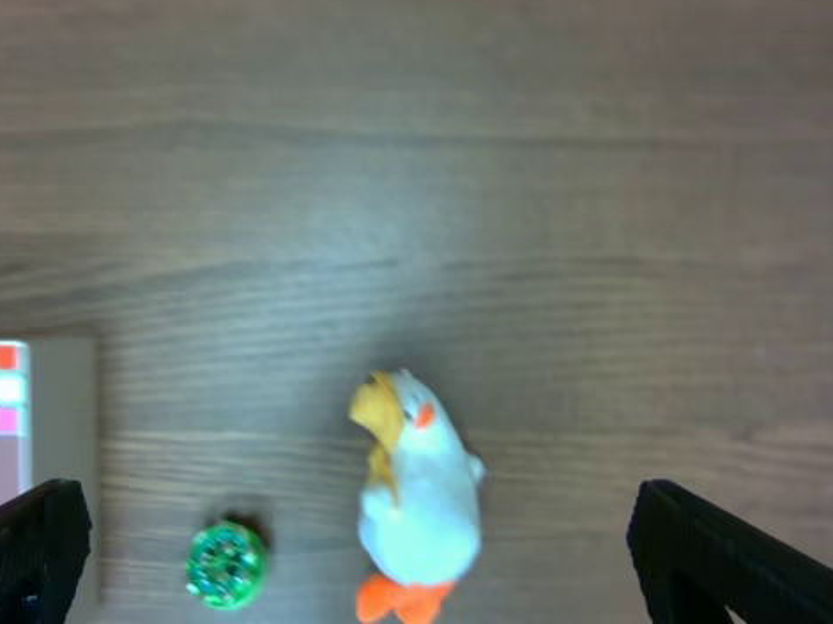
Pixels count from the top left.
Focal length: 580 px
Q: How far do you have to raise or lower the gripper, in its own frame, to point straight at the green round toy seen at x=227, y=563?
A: Down: 230 millimeters.
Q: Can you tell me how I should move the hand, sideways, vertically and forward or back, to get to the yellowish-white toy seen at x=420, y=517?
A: Right: 39 millimeters, down: 176 millimeters, forward: 176 millimeters.
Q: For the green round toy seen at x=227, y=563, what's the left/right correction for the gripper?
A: Left: 80 millimeters.
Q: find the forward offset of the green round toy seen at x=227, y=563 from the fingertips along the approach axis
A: 190 millimeters.
